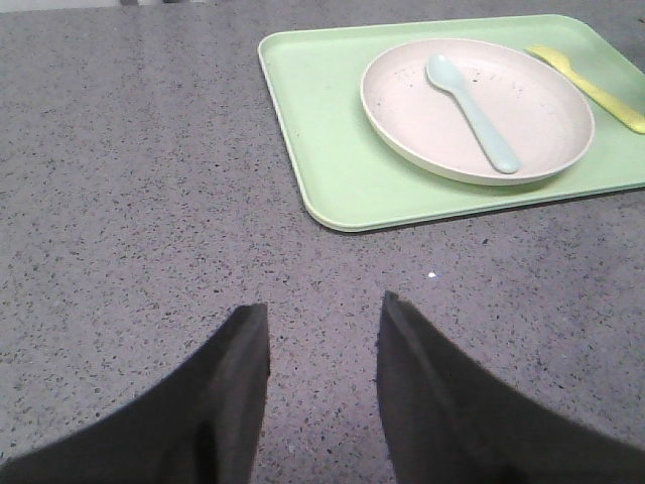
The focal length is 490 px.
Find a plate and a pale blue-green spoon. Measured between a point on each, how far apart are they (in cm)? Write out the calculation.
Plate: at (534, 106), depth ≈ 45.9 cm
Pale blue-green spoon: at (441, 71), depth ≈ 47.6 cm
Gap in the image plane ≈ 9.0 cm
Depth gap = 47.6 - 45.9 = 1.7 cm
Total distance = √(gap in the image plane² + depth gap²) = √(9.0² + 1.7²) = 9.2 cm
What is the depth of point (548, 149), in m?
0.42
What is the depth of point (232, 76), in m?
0.47
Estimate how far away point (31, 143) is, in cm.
39.7
